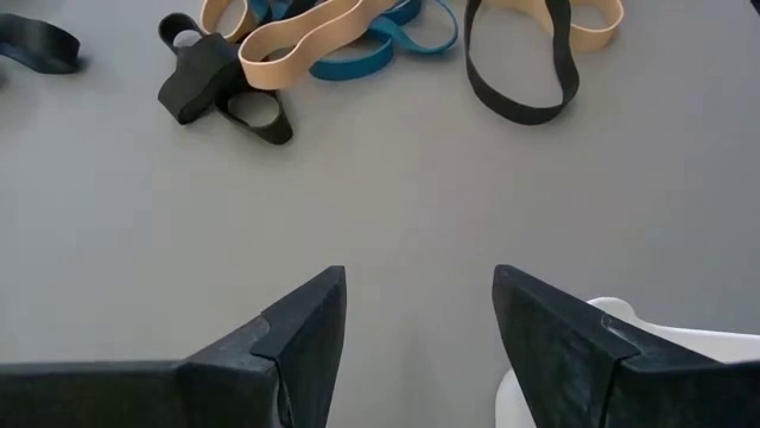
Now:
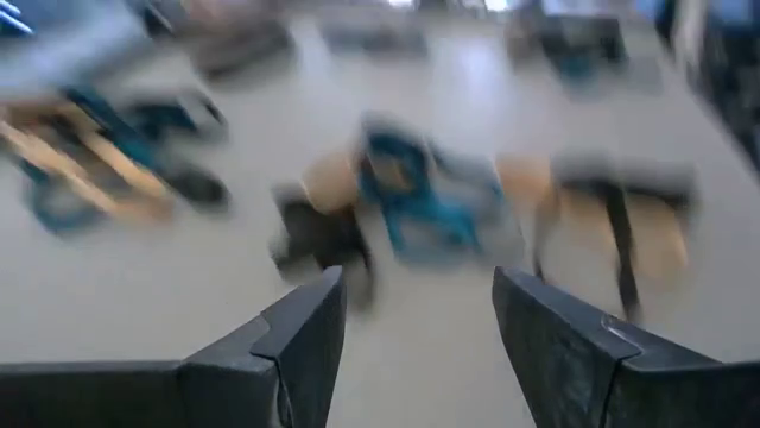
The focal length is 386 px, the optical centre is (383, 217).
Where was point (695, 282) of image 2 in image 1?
[630, 46]
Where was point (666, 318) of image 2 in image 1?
[602, 88]
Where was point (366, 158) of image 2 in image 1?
out of view
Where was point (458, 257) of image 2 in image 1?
[379, 68]
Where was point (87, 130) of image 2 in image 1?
out of view
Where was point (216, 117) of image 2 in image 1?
out of view
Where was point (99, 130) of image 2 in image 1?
out of view
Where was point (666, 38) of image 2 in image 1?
out of view
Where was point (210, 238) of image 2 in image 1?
[77, 106]
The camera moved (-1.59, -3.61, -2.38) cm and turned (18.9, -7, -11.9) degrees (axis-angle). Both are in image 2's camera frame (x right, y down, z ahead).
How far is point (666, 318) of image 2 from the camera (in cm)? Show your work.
In image 1: (602, 88)
Lens distortion: small
Without the rotation = (602, 88) rotated by (-18.9, 7, 11.9) degrees = (670, 268)
Parallax in y = 268 − 318 = -50 px
Pixels from centre = 268 − 217 = 51 px
Depth = (focal length × move down − pixels from centre × move ahead) / parallax = (386 × (-3.61) − 51 × (-2.38)) / (-50) = (-1393.46 − (-121.38)) / (-50) = -1272.08 / (-50) = 25.4 cm
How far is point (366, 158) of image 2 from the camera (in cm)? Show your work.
In image 1: out of view, so can't triangulate
Depth by eye ≈ 33.8 cm
